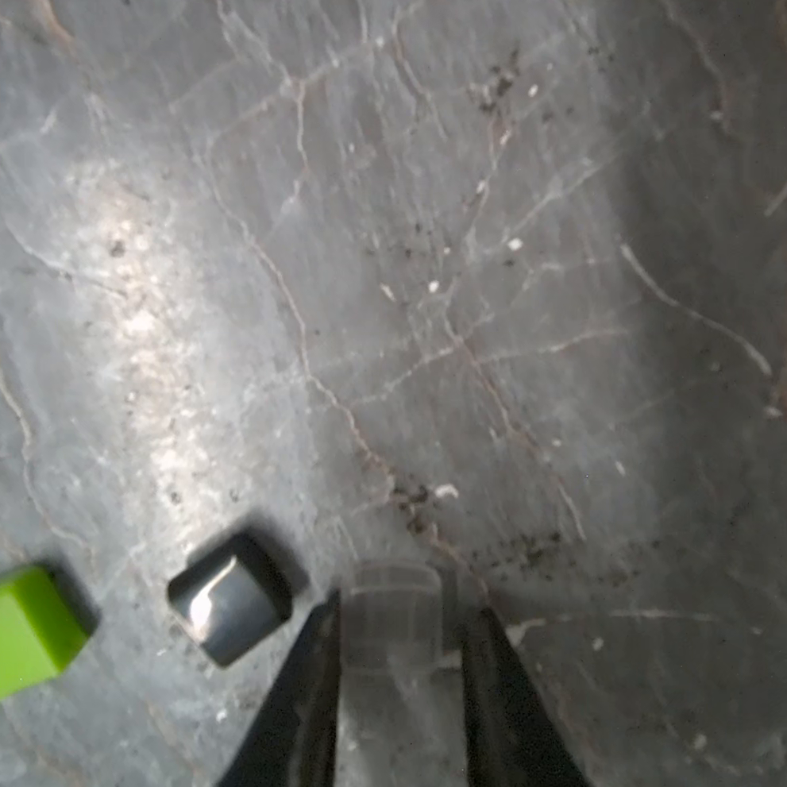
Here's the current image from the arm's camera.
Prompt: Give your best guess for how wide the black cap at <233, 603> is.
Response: 0.018 m.

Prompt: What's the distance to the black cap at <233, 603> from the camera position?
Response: 0.091 m.

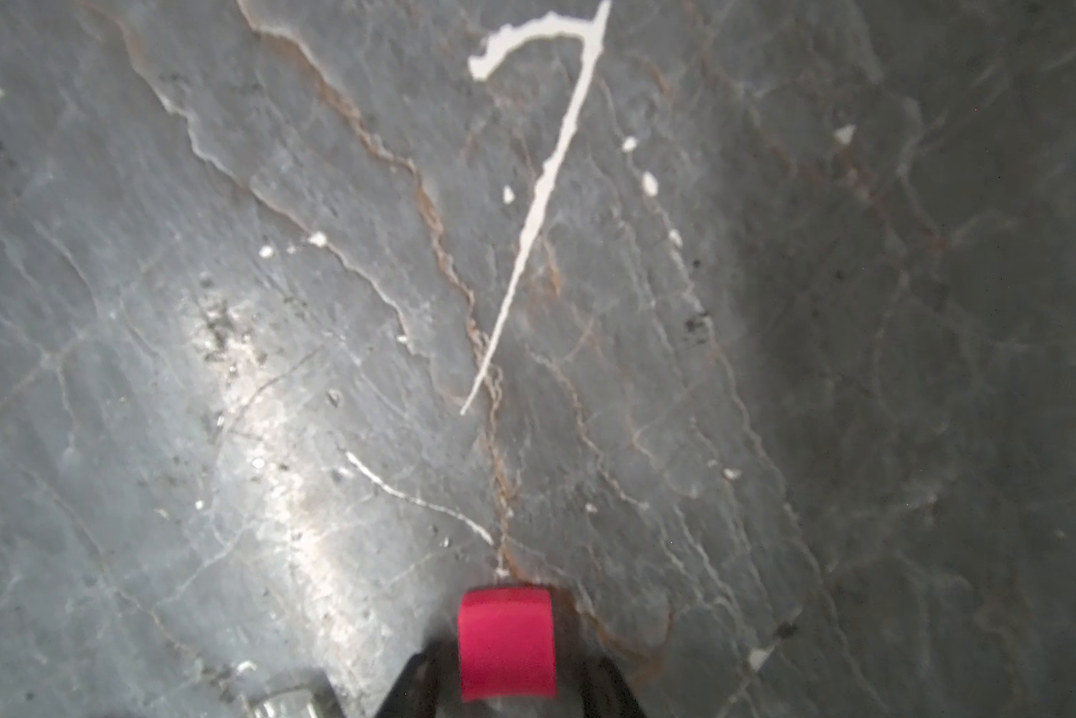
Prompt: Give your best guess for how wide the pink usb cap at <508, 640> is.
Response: 0.018 m.

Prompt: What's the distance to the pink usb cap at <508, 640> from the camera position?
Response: 0.089 m.

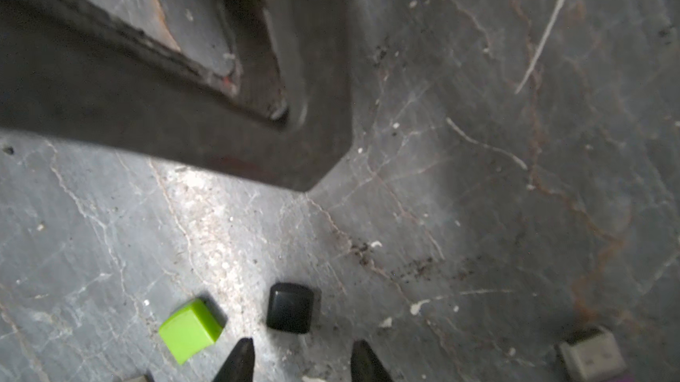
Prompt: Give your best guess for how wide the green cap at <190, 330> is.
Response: 0.021 m.

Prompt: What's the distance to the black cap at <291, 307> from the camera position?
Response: 0.101 m.

